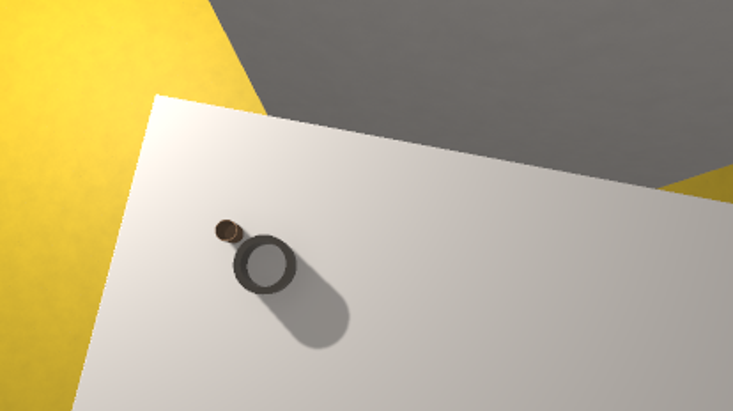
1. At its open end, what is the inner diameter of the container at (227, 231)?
3.4 cm.
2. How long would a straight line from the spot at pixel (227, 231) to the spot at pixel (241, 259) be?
7.7 cm.
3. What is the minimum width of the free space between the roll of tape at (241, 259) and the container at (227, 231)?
1.6 cm.
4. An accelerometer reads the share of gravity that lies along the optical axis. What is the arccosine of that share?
11 degrees.
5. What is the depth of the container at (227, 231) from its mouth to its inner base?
4.9 cm.
